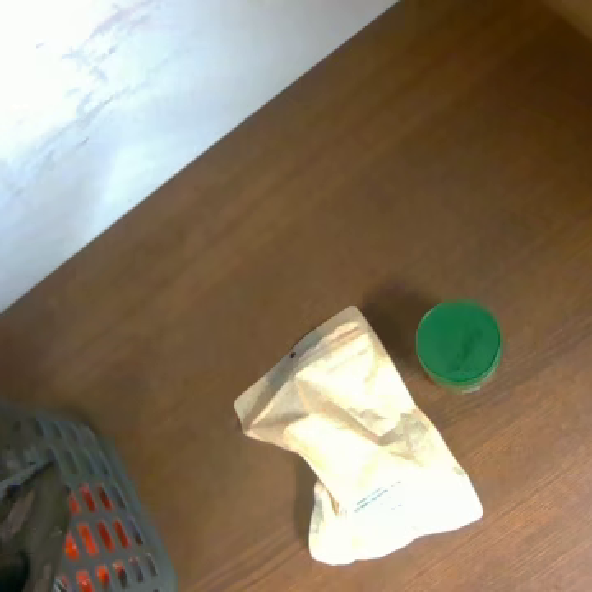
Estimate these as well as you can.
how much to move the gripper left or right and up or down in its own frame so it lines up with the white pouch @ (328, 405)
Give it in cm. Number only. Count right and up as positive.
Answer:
(-1.9, -21.3)
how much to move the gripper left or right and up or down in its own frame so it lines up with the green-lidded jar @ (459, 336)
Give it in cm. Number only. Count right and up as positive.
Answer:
(8.5, -13.1)
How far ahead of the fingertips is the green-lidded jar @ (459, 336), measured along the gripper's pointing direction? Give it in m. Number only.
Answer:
0.294
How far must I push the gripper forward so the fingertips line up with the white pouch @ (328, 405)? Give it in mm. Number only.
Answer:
316
